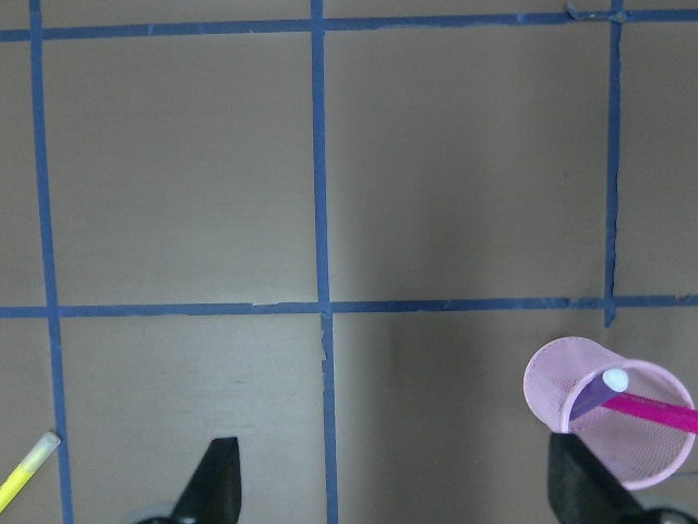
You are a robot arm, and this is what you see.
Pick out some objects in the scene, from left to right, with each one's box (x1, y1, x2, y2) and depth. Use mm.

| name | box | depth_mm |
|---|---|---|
| yellow marker | [0, 431, 61, 512] | 446 |
| pink mesh cup | [524, 337, 695, 490] | 363 |
| purple marker | [570, 368, 629, 420] | 335 |
| pink marker | [603, 393, 698, 434] | 339 |

